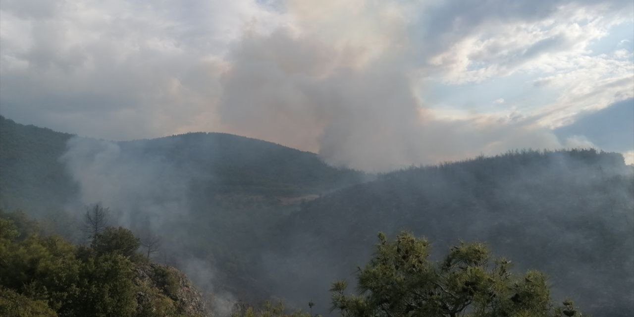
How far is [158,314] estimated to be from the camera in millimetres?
32250

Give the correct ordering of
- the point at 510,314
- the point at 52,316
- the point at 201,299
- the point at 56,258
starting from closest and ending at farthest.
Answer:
the point at 510,314 < the point at 52,316 < the point at 56,258 < the point at 201,299

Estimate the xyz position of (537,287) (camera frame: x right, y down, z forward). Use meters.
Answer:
(5.78, 3.38, 11.81)

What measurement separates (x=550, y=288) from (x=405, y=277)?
4.10m

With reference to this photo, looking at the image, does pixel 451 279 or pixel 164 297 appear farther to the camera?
pixel 164 297

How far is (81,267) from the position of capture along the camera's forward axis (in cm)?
3047

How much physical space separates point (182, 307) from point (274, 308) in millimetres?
14304

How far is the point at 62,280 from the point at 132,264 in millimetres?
9233

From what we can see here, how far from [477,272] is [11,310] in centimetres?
2145

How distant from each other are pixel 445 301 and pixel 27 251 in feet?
107

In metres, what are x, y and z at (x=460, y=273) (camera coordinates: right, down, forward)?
(4.16, 3.32, 13.05)

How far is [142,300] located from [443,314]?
1091 inches

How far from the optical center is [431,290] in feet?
44.4

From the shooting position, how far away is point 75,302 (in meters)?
27.6

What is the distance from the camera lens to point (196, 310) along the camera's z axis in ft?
141

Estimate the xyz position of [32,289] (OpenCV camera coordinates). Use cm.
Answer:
(-1717, 792, 2727)

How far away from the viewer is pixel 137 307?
32000 millimetres

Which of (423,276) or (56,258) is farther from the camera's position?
(56,258)

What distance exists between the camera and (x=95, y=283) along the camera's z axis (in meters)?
29.0

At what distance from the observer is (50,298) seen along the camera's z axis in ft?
86.1

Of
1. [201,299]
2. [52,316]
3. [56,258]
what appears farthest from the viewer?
[201,299]

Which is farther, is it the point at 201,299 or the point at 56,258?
the point at 201,299

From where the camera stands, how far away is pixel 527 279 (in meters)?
12.1
